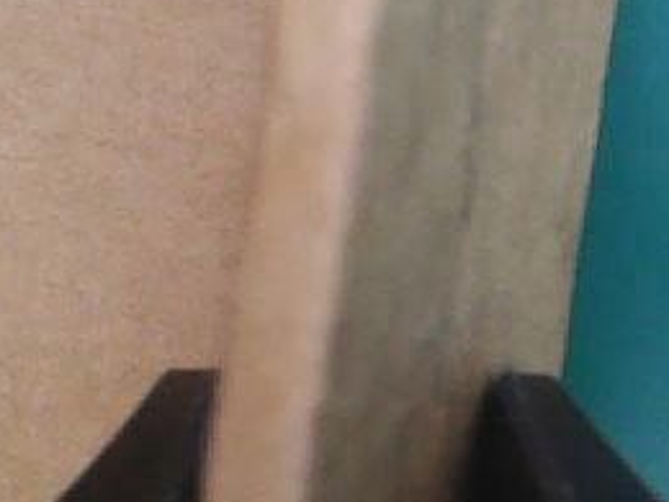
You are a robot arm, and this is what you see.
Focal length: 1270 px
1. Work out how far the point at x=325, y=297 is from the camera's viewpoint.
2.9 inches or so.
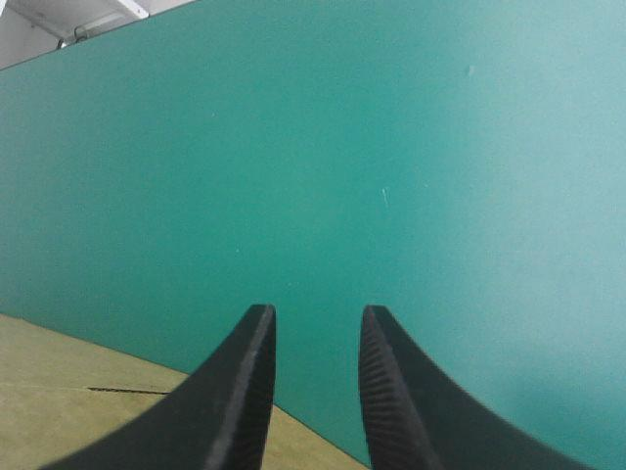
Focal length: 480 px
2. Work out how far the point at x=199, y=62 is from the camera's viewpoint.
17.0 inches or so.
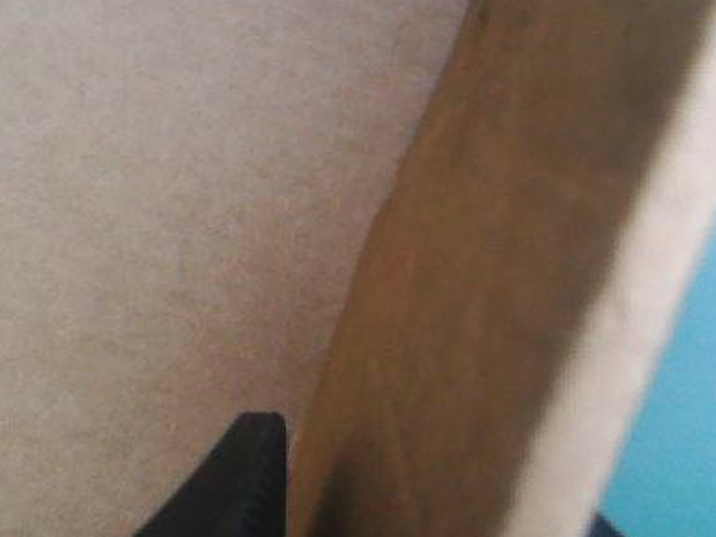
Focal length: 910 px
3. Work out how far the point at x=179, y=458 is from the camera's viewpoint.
6.7 inches or so.
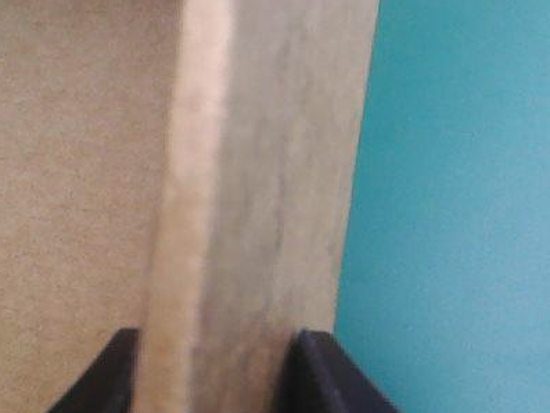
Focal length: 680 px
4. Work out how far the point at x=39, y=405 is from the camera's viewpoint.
6.3 inches or so.
